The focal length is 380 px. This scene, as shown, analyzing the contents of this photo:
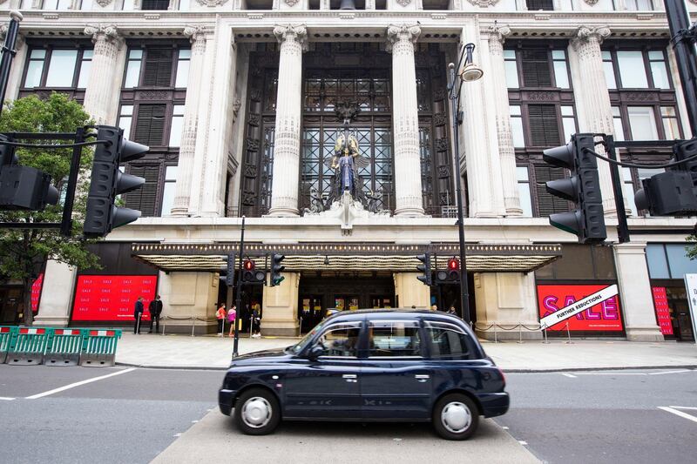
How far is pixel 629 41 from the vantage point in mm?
26828

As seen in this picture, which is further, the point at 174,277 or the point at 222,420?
the point at 174,277

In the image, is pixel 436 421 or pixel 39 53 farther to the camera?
pixel 39 53

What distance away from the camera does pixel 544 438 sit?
5578mm

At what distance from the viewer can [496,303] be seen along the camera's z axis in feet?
70.9

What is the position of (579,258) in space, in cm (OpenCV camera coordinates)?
(1363, 159, 2233)

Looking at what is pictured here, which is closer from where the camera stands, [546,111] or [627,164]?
[627,164]

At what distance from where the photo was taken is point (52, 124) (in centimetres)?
1723

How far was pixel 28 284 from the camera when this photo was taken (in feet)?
55.8

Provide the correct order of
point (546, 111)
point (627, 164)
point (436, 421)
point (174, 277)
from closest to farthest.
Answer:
point (627, 164)
point (436, 421)
point (174, 277)
point (546, 111)

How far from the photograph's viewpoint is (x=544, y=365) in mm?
12375

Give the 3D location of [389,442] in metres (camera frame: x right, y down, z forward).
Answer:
(0.56, 2.94, 5.28)

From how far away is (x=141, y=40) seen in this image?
27.1 metres

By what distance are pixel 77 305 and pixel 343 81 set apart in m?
24.6

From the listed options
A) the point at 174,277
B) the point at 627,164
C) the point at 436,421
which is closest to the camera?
the point at 627,164

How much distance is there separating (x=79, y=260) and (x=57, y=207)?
258cm

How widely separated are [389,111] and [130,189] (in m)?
27.7

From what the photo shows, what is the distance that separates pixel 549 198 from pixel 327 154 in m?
16.1

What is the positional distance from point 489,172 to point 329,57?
16836 mm

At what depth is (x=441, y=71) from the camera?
1214 inches

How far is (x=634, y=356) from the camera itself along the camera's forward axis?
48.4ft

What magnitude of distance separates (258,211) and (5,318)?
16163 mm

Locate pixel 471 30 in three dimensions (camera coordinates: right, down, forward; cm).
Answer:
(855, -1401, 2627)
